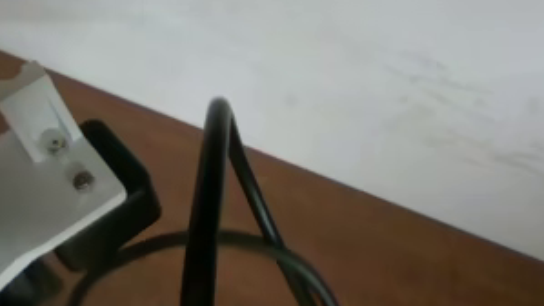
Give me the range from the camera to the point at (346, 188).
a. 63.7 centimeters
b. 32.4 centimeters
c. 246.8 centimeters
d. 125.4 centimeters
a
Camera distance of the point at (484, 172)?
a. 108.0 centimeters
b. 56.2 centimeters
b
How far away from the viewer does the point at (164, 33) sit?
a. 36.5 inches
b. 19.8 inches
b
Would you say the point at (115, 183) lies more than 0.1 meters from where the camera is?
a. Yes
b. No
a
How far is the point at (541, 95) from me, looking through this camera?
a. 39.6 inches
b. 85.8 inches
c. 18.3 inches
c
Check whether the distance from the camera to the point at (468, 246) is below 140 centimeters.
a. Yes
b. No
a
